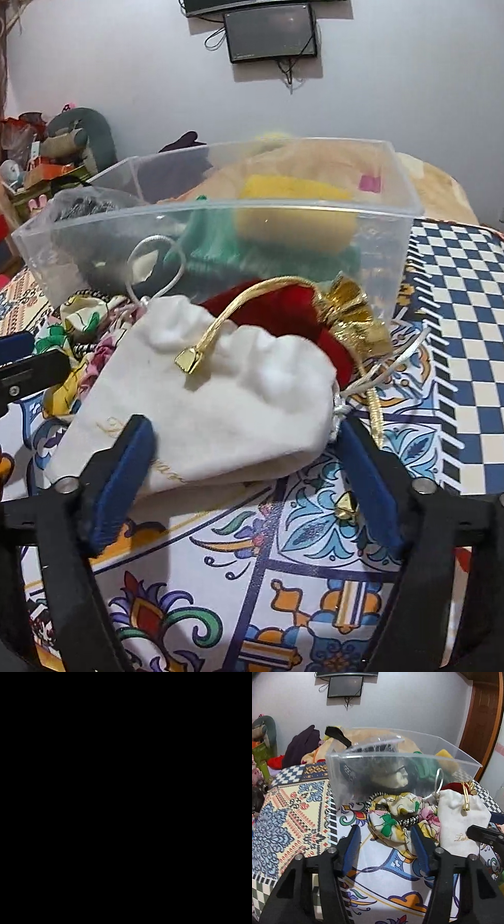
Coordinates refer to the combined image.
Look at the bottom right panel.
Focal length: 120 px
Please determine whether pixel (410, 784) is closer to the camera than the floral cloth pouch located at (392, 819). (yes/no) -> No
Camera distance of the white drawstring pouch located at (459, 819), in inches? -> That's 4.9 in.
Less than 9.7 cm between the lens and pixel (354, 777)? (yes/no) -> No
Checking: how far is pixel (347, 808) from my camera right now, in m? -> Pixel (347, 808) sits about 0.159 m away.
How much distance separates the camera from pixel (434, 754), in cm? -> 29.6 cm or so.
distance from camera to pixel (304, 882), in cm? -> Depth: 4.8 cm.
